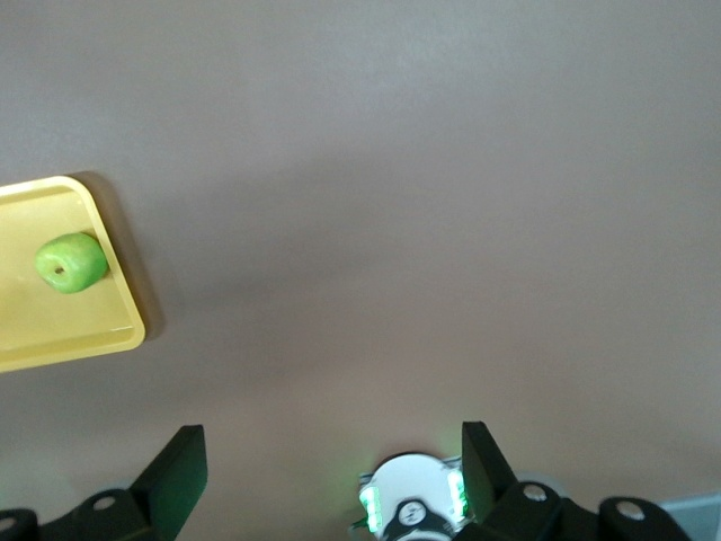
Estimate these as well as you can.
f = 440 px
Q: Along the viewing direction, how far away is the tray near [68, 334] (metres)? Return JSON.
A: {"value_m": 0.673}
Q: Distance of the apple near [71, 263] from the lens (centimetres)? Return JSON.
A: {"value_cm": 56.4}
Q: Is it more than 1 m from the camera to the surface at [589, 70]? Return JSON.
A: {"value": false}
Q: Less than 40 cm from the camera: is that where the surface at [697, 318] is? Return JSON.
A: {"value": false}
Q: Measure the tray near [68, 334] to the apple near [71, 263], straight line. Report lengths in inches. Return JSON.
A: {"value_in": 6.8}
